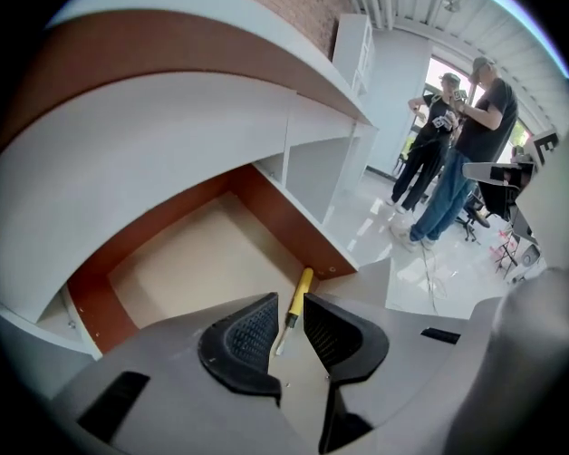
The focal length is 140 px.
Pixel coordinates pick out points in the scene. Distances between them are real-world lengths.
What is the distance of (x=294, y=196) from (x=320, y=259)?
0.67 metres

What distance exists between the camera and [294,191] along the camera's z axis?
0.84 meters

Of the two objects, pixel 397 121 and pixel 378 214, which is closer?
pixel 378 214

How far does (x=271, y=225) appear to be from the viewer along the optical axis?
0.815 ft

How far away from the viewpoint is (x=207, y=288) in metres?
0.19

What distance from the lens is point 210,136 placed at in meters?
0.08

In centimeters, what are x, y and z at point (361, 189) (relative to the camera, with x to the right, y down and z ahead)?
(97.8, -47.6, 156.2)

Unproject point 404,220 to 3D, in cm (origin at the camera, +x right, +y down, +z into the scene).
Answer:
(131.9, -7.3, 121.8)

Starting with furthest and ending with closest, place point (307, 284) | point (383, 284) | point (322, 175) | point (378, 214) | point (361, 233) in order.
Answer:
point (378, 214)
point (361, 233)
point (322, 175)
point (307, 284)
point (383, 284)

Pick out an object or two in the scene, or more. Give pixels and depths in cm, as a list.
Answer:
- screwdriver (300,286): 23.3 cm

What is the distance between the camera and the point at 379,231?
3.505ft

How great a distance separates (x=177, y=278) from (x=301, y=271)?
0.21 m

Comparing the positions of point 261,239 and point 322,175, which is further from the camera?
point 322,175

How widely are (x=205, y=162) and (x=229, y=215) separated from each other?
16.5 cm

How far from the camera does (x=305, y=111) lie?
15.6 centimetres

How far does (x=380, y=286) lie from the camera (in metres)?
0.14

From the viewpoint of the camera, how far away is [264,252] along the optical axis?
9.60 inches

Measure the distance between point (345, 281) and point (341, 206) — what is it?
3.868 ft
